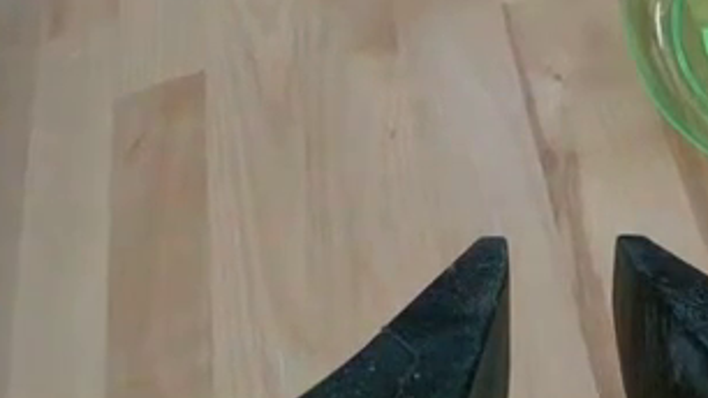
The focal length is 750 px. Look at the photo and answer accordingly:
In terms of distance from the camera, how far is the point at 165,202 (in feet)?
1.111

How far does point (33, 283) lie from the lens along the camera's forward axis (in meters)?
0.352

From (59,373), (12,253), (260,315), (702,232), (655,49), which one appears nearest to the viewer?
(702,232)

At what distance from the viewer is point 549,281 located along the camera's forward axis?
255 mm

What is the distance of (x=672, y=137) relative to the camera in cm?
25.4

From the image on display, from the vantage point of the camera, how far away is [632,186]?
25.4cm

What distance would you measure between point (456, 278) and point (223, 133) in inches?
10.30

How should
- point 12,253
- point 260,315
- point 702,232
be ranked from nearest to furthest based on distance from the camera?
point 702,232 → point 260,315 → point 12,253

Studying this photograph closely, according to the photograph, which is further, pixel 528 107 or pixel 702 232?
pixel 528 107

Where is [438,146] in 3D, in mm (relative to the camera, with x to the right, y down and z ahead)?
(34, -20, 293)

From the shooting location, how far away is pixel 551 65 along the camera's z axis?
0.933 feet

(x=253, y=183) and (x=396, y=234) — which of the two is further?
(x=253, y=183)

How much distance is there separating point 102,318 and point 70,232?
0.047 m

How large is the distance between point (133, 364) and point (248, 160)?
0.091 metres

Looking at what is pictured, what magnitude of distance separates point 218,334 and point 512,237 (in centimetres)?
11.9

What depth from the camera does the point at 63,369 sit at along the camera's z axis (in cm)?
32.9

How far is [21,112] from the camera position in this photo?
39.6cm

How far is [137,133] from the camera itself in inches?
14.17

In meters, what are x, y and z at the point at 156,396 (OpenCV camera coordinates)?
(-0.072, 0.074, 0.306)

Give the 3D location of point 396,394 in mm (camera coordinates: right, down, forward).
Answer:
(4, 16, 65)

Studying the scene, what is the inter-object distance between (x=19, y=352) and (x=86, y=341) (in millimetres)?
32

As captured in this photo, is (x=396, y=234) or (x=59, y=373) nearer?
(x=396, y=234)

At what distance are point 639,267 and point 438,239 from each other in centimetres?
19.1
